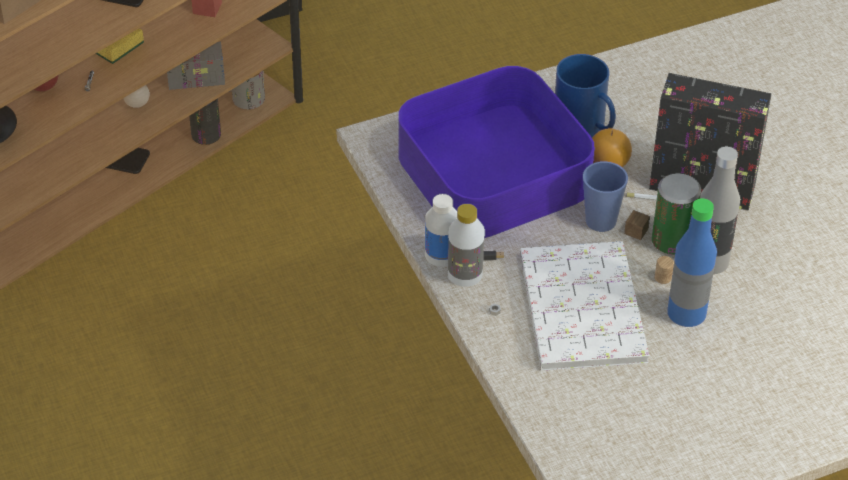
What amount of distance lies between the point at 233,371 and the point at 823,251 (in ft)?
4.321

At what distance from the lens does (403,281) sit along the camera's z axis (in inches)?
161.47

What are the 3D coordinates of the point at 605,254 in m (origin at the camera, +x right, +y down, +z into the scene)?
(0.283, 0.023, 3.086)

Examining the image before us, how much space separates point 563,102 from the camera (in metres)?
3.246

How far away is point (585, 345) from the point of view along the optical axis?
9.698 feet

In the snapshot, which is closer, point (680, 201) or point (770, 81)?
point (680, 201)

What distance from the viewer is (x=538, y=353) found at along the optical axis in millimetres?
2958

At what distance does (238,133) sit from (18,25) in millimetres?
781

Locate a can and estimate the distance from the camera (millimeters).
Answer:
(673, 210), 3034 millimeters

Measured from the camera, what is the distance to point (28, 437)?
3813mm

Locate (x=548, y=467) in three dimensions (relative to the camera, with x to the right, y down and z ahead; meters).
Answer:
(0.177, 0.324, 2.819)

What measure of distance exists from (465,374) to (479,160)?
787 mm

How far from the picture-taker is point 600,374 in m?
2.939

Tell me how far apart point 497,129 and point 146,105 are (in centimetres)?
117.9

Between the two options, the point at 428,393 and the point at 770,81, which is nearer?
the point at 770,81

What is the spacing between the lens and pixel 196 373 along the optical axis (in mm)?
3926

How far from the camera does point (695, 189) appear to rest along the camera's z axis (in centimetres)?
303.7

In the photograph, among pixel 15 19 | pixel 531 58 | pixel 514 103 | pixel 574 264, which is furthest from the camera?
pixel 531 58
